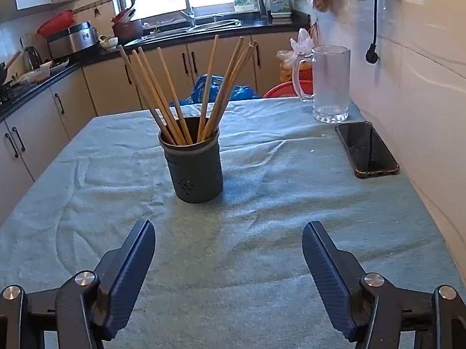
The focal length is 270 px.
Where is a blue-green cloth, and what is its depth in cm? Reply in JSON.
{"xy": [231, 335], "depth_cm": 21.6}
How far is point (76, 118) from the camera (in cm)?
147.4
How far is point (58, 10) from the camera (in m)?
1.735
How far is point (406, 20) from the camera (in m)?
0.457
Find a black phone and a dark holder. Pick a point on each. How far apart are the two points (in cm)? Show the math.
Black phone: at (371, 158), depth ≈ 40.5 cm
Dark holder: at (194, 166), depth ≈ 34.7 cm
Difference in the image plane ≈ 28.0 cm
Depth difference = 40.5 − 34.7 = 5.8 cm
Distance = √(difference in the image plane² + depth difference²) = √(28.0² + 5.8²) = 28.6 cm
